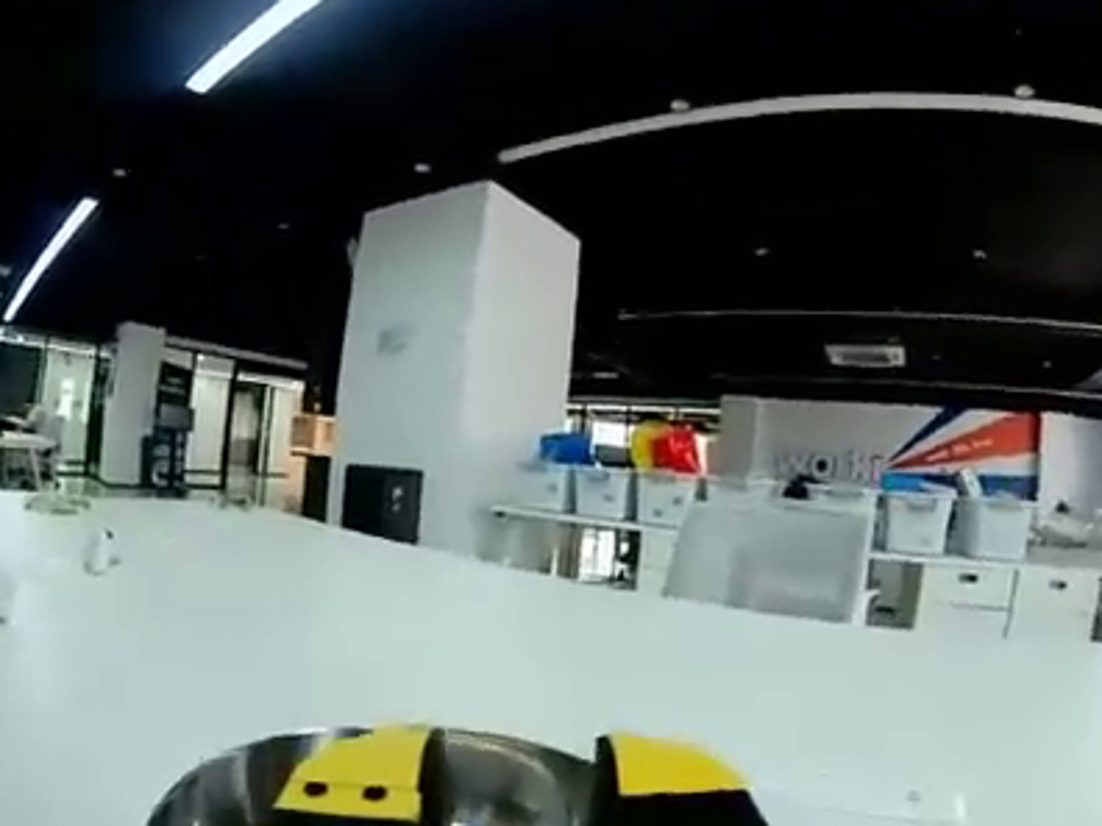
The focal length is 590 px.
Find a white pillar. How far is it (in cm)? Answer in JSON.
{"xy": [466, 282], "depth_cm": 307.2}
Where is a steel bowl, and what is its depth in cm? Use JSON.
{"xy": [513, 816], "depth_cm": 21.3}
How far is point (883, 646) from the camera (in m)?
0.718
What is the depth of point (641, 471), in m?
2.478
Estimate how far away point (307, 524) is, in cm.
153.7
